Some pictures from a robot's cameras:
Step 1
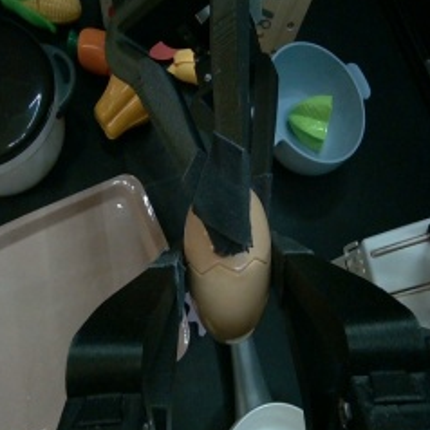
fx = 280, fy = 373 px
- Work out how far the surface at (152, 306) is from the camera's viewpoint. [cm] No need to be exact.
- About 9 centimetres
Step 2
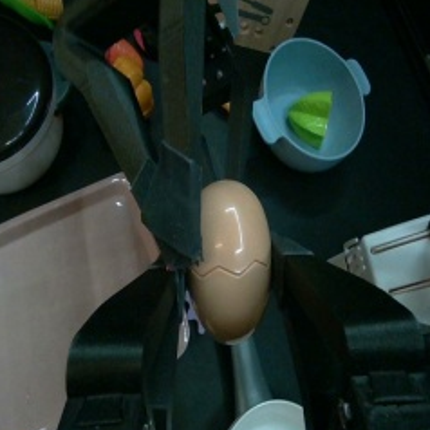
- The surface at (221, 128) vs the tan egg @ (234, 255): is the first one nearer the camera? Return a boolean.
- False
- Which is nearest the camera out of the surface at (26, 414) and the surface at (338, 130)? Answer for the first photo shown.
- The surface at (26, 414)
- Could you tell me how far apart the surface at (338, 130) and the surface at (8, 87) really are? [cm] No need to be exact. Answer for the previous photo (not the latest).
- About 33 centimetres
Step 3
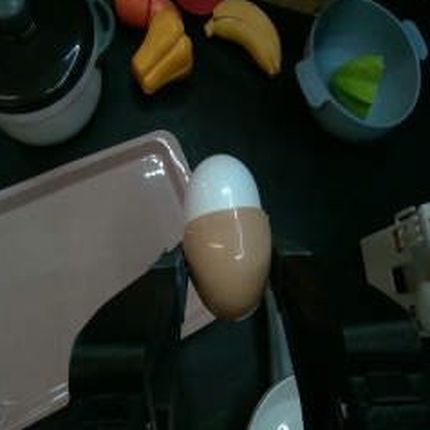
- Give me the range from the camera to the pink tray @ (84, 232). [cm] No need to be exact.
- About 25 centimetres
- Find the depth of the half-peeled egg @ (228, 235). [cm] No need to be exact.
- About 11 centimetres
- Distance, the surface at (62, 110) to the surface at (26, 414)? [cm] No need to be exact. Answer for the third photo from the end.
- About 19 centimetres
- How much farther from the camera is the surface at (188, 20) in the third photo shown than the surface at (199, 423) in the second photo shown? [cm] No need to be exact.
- 8 centimetres
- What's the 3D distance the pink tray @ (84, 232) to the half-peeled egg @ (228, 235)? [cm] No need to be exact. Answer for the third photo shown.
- About 19 centimetres
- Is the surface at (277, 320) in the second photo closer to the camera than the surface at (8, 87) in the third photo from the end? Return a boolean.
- False
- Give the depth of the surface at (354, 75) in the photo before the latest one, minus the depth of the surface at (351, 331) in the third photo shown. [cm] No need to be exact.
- 25 centimetres
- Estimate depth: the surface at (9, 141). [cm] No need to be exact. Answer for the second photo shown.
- About 22 centimetres
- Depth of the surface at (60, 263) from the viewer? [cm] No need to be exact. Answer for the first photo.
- About 26 centimetres
